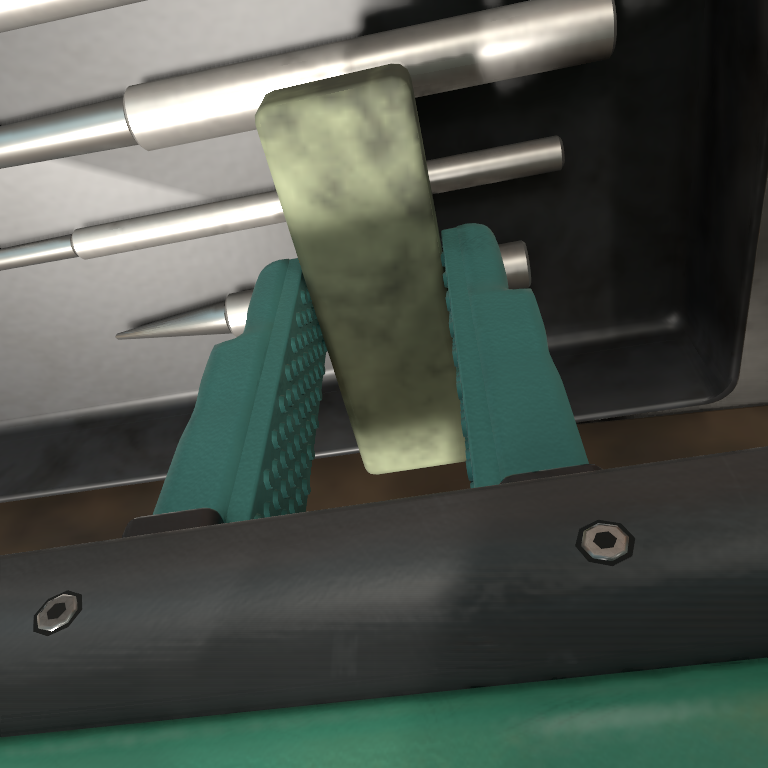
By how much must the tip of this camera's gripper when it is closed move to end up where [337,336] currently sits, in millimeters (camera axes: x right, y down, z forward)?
(-9, 12, -5)

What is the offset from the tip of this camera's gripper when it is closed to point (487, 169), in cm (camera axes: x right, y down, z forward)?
(2.8, -3.5, 3.5)

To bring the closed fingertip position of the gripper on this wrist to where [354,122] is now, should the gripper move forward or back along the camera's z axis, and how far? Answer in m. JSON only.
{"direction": "back", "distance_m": 0.032}

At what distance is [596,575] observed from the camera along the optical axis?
5.7 cm

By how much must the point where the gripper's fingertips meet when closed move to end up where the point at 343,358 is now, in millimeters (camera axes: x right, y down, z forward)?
(-8, 16, -2)

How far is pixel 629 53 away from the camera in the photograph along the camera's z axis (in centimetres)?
17.7

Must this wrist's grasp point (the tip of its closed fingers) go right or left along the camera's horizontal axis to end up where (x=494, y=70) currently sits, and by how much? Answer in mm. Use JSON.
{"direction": "right", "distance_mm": 27}

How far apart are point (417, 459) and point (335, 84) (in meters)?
0.085

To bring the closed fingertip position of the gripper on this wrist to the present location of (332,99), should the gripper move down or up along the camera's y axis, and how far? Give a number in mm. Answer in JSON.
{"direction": "up", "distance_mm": 26}

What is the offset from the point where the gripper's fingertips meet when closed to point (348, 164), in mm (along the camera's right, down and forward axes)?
(-6, -17, -27)

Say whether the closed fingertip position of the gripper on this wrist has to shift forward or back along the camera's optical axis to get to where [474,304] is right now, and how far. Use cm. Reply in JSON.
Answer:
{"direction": "back", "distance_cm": 3.5}

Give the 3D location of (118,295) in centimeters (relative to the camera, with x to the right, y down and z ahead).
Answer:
(-8.4, -2.8, 22.1)

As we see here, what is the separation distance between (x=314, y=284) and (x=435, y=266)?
0.024 m

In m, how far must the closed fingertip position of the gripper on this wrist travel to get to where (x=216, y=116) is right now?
0.063

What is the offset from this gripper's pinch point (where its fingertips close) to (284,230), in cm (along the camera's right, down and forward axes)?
(-2.9, -2.4, 5.6)

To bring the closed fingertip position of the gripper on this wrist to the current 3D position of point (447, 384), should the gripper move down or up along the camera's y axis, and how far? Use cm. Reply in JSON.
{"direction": "down", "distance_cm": 2.2}

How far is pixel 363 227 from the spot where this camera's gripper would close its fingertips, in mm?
22

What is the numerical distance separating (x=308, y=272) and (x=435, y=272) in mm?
25

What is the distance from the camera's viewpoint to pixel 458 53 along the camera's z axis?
0.163 m

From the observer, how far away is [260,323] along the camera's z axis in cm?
12.7
